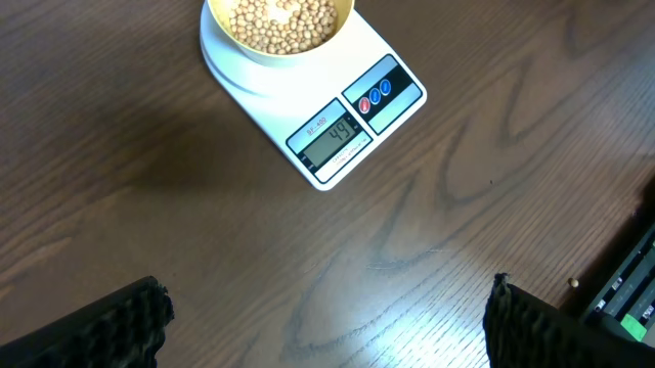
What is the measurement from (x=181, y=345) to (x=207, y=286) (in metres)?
0.055

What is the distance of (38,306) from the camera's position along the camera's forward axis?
29.3cm

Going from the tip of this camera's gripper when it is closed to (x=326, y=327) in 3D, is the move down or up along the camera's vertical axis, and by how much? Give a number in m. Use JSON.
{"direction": "down", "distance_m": 0.101}

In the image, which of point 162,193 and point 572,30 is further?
point 572,30

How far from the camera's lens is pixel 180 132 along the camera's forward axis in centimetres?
32.7

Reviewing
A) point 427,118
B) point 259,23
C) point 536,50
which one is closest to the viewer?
point 259,23

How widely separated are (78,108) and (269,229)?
0.728ft

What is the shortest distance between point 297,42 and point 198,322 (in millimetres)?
269

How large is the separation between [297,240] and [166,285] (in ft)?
0.416

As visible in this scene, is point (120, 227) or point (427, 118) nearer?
point (120, 227)

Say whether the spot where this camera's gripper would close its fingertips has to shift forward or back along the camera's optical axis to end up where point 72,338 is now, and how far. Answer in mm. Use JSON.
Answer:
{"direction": "back", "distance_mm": 33}

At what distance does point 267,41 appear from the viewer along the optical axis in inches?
11.59

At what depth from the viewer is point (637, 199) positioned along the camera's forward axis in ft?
1.185

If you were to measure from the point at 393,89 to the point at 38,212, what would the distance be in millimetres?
357

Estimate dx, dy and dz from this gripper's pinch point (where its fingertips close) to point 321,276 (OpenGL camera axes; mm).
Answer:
(-7, -55, -223)

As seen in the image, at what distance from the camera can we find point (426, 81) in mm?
359

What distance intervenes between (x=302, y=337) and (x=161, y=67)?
30.1 centimetres

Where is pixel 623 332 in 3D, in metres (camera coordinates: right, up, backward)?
(0.276, -0.140, -0.310)

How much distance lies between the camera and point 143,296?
0.085m

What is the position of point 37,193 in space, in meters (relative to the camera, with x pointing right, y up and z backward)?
(-0.273, -0.009, -0.307)

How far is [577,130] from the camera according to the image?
1.206 feet

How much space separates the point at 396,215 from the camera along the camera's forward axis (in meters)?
0.334

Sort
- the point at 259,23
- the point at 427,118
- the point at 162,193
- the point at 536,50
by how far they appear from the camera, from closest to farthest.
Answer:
the point at 259,23 → the point at 162,193 → the point at 427,118 → the point at 536,50

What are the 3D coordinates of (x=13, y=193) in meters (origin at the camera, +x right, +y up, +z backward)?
(-0.293, -0.009, -0.305)

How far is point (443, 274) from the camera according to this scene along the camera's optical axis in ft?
1.081

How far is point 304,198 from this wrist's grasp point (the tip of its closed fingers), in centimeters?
23.5

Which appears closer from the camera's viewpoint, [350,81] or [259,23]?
[259,23]
